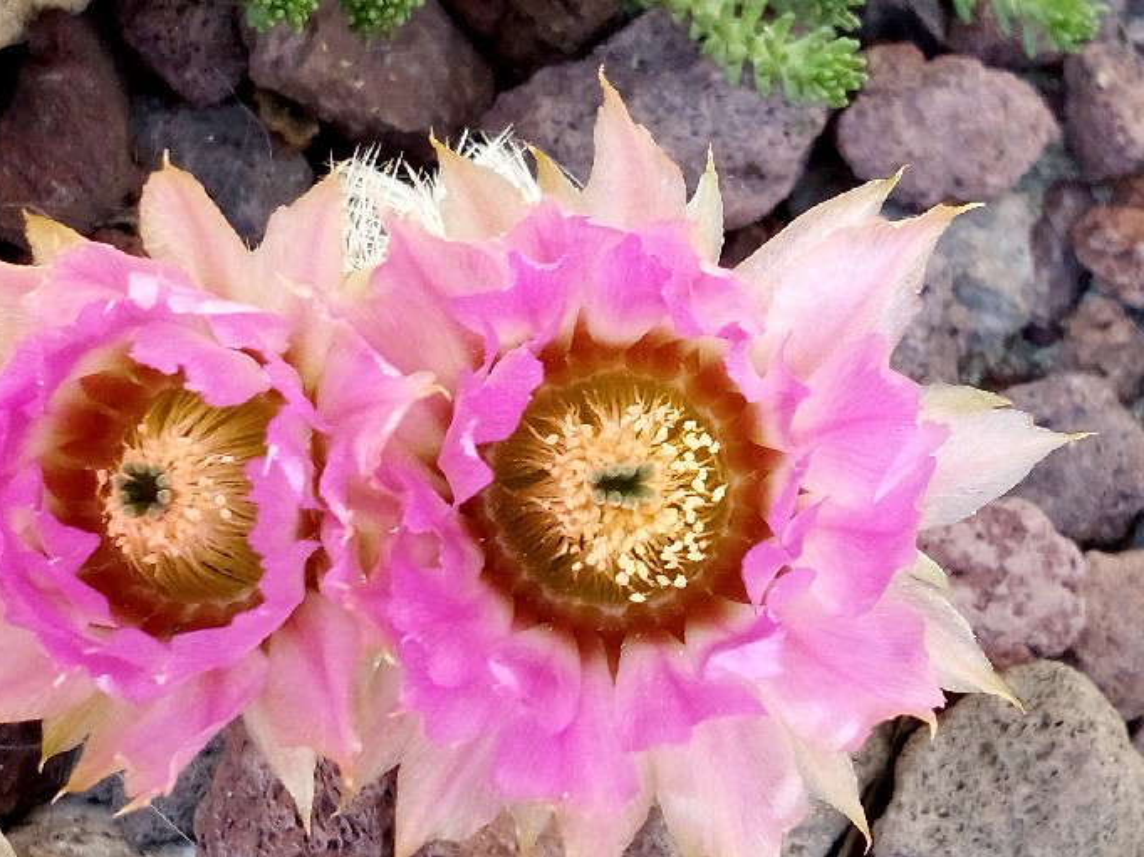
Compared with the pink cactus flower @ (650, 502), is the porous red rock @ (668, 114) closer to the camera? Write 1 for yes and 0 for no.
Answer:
0
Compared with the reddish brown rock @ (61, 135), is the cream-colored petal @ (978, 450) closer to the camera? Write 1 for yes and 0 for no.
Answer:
1
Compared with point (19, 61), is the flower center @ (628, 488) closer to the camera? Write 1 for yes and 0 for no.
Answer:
1
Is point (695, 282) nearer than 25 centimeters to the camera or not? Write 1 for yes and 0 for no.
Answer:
1
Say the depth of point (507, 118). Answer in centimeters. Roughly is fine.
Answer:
approximately 25 centimeters
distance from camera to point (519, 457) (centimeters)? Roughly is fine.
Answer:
approximately 18 centimeters
